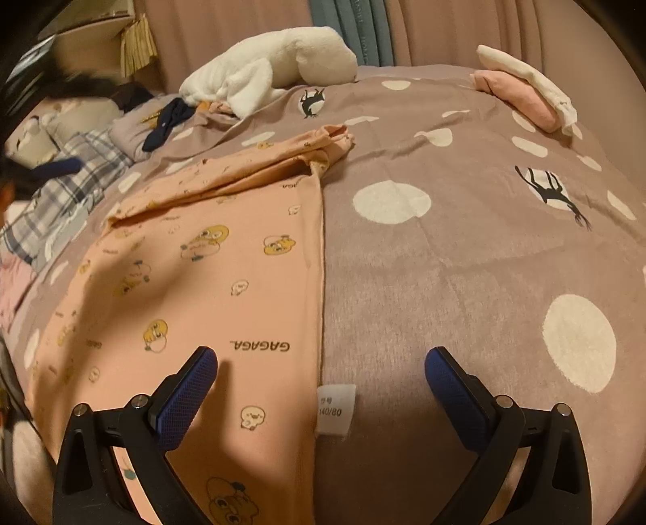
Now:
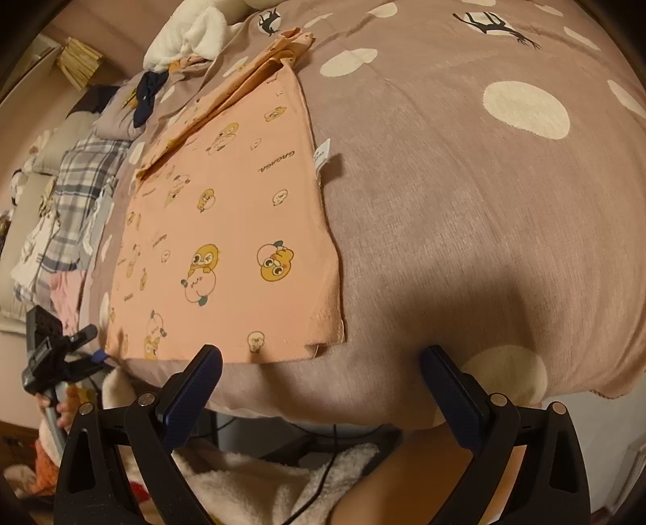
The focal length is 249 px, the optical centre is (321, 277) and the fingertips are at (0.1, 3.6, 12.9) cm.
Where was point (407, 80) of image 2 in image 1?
[463, 267]
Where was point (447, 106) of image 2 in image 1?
[506, 336]
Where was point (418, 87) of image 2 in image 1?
[477, 290]
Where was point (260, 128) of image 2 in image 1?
[252, 260]
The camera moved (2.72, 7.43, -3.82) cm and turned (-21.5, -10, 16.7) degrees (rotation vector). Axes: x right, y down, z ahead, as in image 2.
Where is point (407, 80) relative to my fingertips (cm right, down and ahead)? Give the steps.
Match in image 1: (463, 267)
Lens distortion: too large to triangulate
Estimated depth: about 13.5 cm
Right of the camera: about 6.5 cm
Down from the camera: about -14.8 cm
From the fingertips = (right, down, depth) - fingertips = (6.5, -14.8, 13.5) - (0.1, 3.6, 12.9) = (6.4, -18.4, 0.6) cm
Between the fingers? no
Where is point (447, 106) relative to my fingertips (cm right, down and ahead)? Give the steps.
Match in image 1: (506, 336)
Lens distortion: large, but it has little effect on this depth
Corrected for the turn = (506, 336) rotated by (21.5, 10, -16.7) degrees = (587, 170)
Shift in x = 587 - 447 = 140 px
Pixels from centre = 587 - 321 = 266 px
Depth = (focal length * move right - pixels from centre * move ahead) / shift = (249 * 2.72 - 266 * (-3.82)) / 140 = (677.28 - (-1016.12)) / 140 = 1693.4 / 140 = 12.1 cm
Right of the camera: about 8.4 cm
Down from the camera: about -11.4 cm
From the fingertips = (right, down, depth) - fingertips = (8.4, -11.4, 12.1) - (0.1, 3.6, 12.9) = (8.3, -15.0, -0.8) cm
Between the fingers? no
